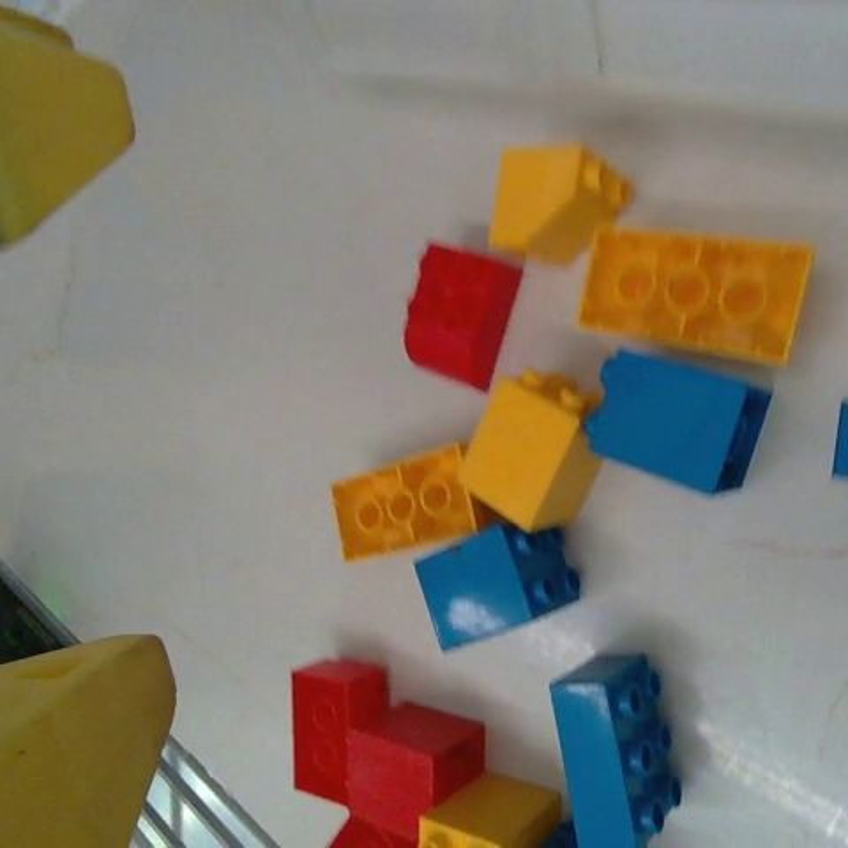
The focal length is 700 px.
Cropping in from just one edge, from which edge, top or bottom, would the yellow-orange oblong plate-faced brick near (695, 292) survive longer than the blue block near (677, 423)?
Bottom

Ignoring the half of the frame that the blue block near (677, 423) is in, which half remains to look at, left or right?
Left

